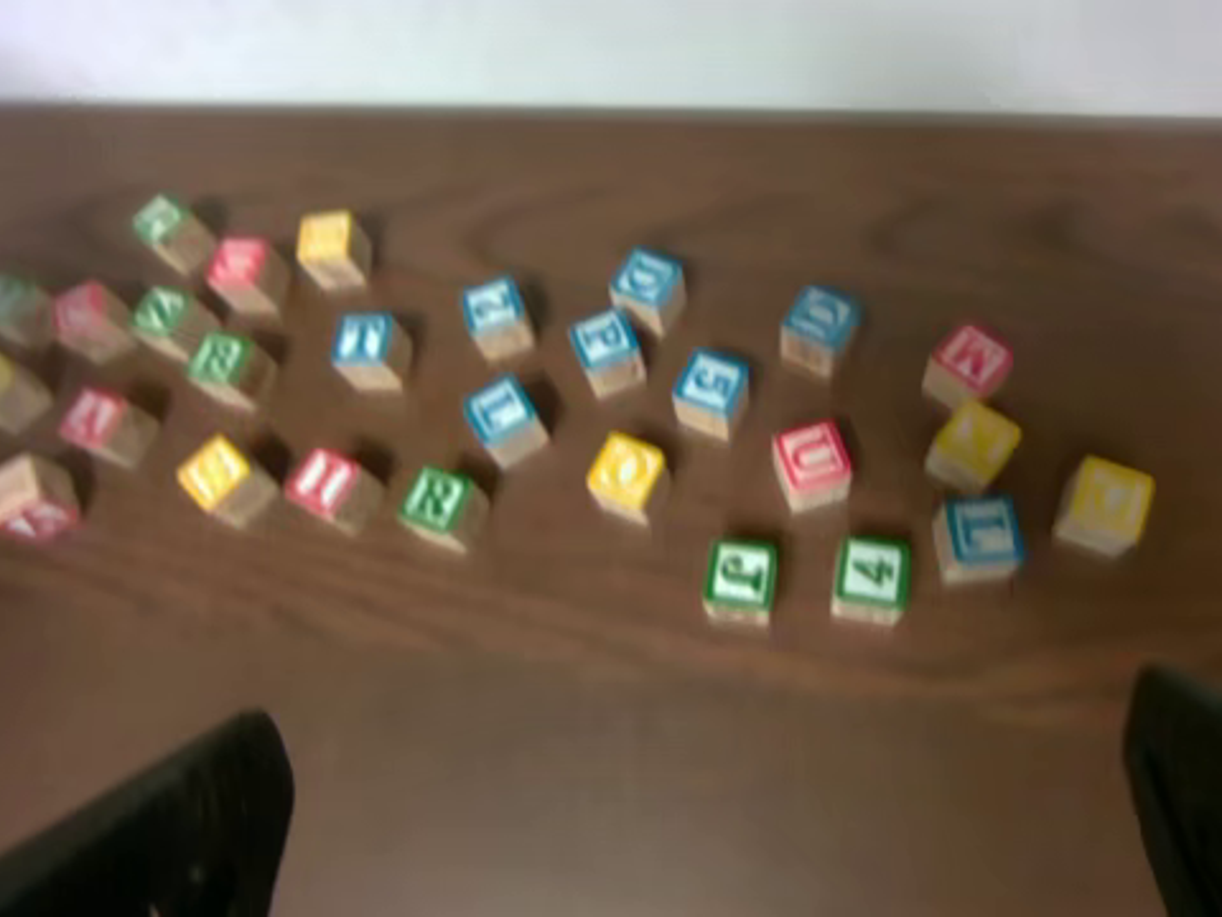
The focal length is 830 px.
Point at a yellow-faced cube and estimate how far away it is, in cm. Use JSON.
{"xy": [627, 480], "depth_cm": 39.9}
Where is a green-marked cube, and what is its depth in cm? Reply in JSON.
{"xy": [877, 561], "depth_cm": 36.9}
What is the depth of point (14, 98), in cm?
60.5
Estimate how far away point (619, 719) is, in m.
0.385
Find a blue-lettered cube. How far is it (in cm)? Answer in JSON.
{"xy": [650, 284], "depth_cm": 44.0}
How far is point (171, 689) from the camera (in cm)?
41.4
